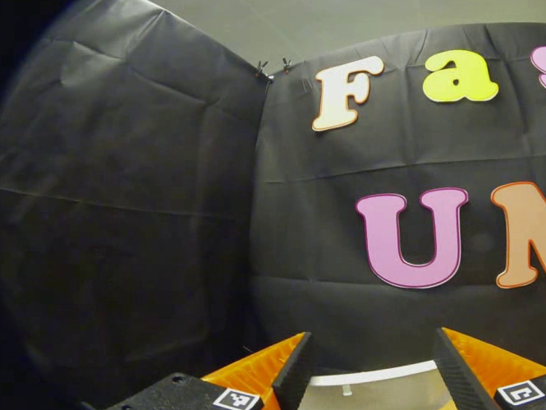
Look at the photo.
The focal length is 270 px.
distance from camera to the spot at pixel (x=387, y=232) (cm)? The camera sees the spot at pixel (x=387, y=232) at a depth of 65 centimeters.
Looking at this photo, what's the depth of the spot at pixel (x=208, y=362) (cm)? The spot at pixel (x=208, y=362) sits 63 centimeters from the camera.
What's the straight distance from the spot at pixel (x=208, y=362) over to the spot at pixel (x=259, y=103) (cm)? Straight-line distance, the spot at pixel (x=208, y=362) to the spot at pixel (x=259, y=103): 106 centimeters.
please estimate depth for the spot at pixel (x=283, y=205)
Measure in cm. In this image, the depth of the spot at pixel (x=283, y=205) is roughly 90 centimeters.
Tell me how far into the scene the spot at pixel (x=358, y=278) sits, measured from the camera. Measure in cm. The depth of the spot at pixel (x=358, y=278) is 69 centimeters.
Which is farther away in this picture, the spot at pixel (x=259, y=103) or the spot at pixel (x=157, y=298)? Comparing the spot at pixel (x=157, y=298) and the spot at pixel (x=259, y=103), the more distant object is the spot at pixel (x=259, y=103).
